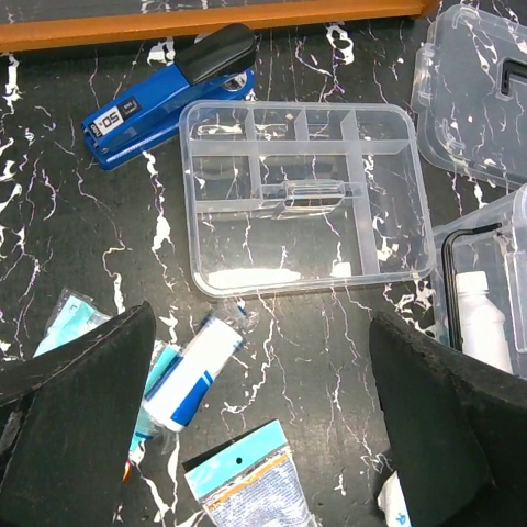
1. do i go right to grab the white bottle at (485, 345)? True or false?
True
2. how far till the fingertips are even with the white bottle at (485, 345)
0.089 m
